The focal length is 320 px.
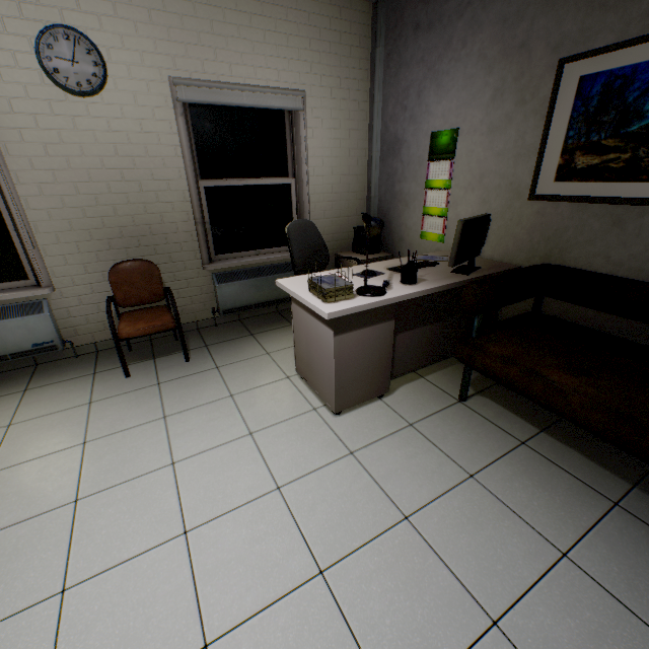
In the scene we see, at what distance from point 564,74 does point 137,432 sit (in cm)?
384

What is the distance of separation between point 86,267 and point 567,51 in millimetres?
4204

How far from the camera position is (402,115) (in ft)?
11.5

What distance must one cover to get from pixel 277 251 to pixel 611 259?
10.5ft

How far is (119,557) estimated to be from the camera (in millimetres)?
1528

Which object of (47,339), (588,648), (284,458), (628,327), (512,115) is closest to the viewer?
(588,648)

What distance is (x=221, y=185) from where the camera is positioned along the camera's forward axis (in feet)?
11.5

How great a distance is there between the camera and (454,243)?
7.89 ft

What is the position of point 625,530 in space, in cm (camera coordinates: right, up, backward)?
(147, -101, -158)

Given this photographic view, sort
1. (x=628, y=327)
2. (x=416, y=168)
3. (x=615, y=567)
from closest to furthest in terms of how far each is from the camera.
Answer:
(x=615, y=567), (x=628, y=327), (x=416, y=168)

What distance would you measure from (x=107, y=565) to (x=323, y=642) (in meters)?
1.04

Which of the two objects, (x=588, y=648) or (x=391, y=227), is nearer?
(x=588, y=648)

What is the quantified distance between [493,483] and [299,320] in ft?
5.34

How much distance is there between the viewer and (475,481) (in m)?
1.86

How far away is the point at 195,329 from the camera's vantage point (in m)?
3.80

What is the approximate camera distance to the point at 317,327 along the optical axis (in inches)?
88.8

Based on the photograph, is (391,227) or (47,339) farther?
(391,227)

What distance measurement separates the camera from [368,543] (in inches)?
61.4

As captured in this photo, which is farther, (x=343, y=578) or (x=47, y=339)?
(x=47, y=339)

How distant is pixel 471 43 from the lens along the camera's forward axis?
2707 millimetres

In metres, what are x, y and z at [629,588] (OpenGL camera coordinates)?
(1.28, -1.11, -1.37)

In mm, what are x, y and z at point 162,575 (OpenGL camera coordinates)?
(-725, -1125, -1454)

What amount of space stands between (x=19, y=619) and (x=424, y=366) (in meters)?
2.83
